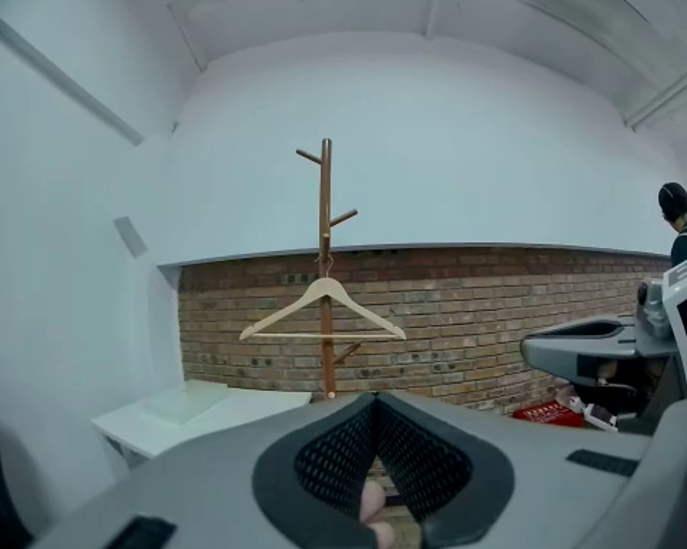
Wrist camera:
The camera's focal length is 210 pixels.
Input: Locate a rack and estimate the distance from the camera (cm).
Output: (x=327, y=217), 61.0 centimeters
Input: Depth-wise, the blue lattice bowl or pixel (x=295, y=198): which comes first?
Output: Blue lattice bowl not found.
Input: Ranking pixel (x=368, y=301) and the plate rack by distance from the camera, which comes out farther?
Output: Not in view.
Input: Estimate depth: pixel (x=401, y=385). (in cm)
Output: 89.5 centimeters.
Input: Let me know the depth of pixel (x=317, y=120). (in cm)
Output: 100.9 centimeters.
